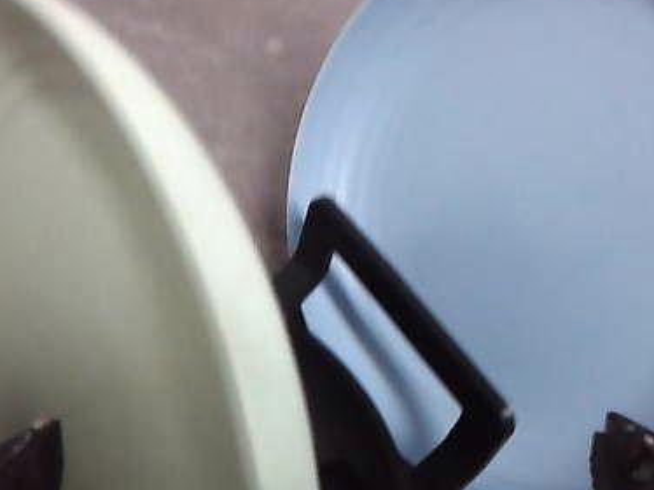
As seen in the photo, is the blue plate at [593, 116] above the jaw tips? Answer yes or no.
Yes
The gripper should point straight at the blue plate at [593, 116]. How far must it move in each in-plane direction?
8.8cm to the right, 3.0cm up
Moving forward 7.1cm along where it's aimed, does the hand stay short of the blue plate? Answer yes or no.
Yes
